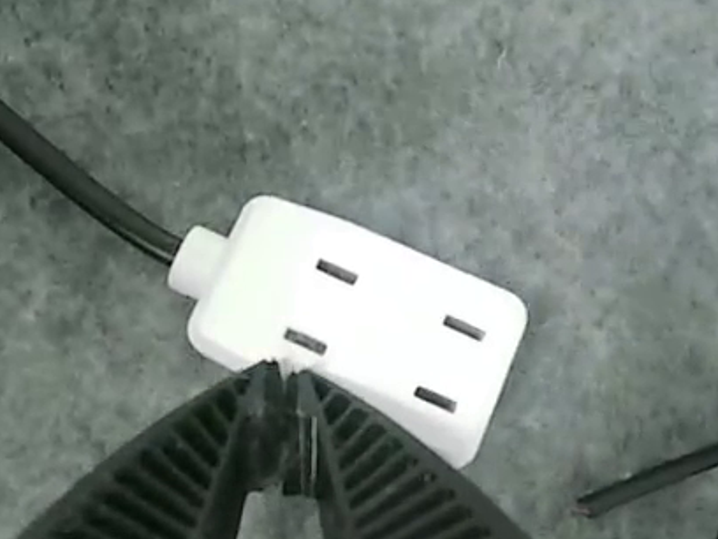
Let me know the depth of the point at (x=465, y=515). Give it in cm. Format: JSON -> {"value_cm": 9.7}
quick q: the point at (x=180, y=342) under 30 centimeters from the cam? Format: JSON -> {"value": true}
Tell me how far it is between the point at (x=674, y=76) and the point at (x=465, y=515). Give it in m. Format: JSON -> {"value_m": 0.109}
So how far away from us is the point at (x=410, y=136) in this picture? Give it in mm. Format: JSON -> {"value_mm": 153}
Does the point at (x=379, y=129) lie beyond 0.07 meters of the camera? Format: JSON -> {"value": true}
